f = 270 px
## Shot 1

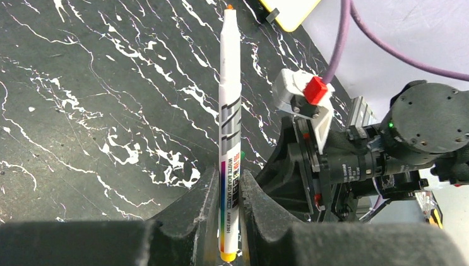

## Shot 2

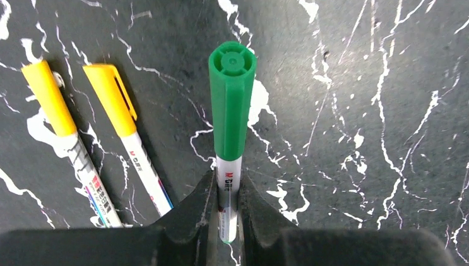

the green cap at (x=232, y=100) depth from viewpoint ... 3 inches
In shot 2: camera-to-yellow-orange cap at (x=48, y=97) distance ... 6 inches
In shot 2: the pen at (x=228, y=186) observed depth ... 4 inches
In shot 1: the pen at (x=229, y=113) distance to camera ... 5 inches
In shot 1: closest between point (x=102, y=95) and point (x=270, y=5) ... point (x=102, y=95)
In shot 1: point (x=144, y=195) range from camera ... 12 inches
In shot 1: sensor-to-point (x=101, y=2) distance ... 13 inches
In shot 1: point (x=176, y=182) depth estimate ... 13 inches
